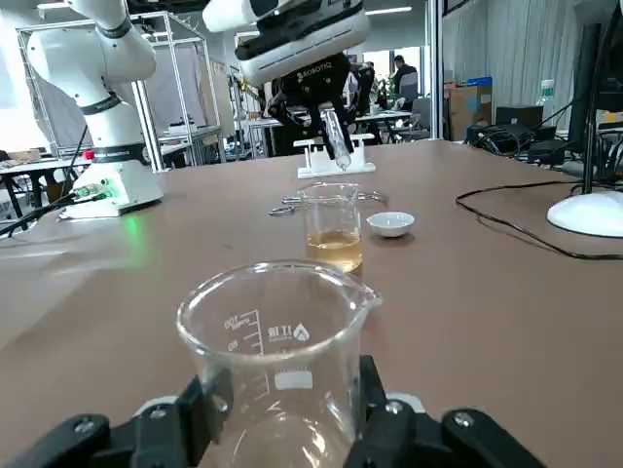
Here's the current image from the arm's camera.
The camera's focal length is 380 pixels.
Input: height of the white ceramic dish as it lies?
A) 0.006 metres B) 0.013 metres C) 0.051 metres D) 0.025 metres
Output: D
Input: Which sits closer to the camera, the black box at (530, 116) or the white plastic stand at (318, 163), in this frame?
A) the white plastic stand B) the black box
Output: A
